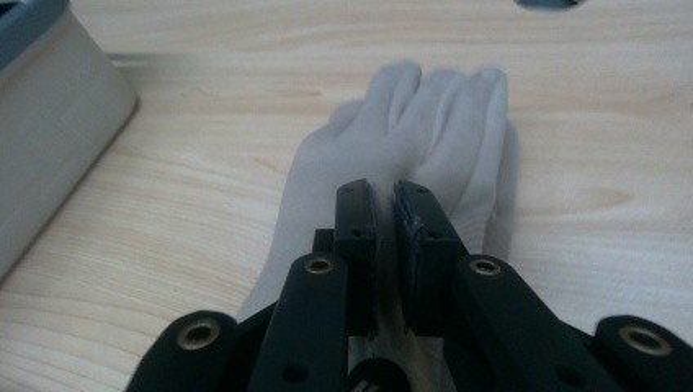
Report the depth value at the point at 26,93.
0.197 meters
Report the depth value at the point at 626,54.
0.199 meters
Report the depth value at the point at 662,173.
0.159 meters
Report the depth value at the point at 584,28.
0.217 meters
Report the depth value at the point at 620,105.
0.182 meters
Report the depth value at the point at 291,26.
0.289 meters
